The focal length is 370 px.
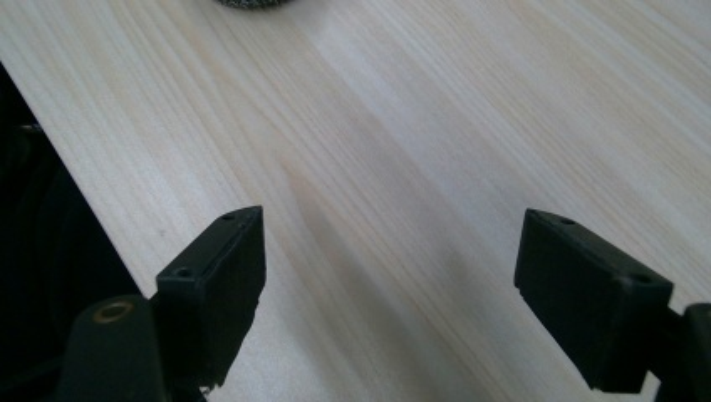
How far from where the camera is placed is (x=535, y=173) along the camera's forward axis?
0.445ft

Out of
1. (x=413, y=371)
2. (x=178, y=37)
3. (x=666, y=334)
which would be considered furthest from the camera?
(x=178, y=37)

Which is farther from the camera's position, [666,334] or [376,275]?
[376,275]

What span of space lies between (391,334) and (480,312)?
32mm

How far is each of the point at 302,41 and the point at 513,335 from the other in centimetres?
13.8

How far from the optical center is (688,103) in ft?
0.458

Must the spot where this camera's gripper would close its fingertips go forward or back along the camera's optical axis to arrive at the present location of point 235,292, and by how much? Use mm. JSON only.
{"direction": "back", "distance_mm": 36}

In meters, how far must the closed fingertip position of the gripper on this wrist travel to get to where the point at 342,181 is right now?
0.031

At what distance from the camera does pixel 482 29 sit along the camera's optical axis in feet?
0.491

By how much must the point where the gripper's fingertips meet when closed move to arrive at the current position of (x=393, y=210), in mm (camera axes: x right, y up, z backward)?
(5, 3, -21)

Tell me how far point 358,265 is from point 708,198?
0.129 m

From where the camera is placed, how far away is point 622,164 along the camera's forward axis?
5.33 inches

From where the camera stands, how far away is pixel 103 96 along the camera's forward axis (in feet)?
0.485

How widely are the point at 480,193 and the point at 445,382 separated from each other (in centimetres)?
6.7

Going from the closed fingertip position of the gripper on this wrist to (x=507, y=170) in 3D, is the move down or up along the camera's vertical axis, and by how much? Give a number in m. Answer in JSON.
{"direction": "up", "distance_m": 0.018}

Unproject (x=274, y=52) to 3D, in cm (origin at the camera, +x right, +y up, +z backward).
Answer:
(-3.3, 6.1, -15.0)

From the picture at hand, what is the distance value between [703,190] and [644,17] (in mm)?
72

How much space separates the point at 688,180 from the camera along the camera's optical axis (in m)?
0.133

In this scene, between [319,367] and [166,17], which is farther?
[166,17]

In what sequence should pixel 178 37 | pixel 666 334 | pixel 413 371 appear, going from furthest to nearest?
pixel 178 37 > pixel 413 371 > pixel 666 334

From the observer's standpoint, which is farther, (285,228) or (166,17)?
(166,17)

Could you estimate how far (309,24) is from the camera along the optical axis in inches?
6.00

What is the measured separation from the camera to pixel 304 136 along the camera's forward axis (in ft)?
0.463

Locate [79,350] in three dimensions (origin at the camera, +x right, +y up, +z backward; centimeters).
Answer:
(-4.0, -2.2, -5.3)

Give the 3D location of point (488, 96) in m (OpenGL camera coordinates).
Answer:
(0.053, 0.041, -0.143)

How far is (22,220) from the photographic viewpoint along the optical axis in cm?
22.1
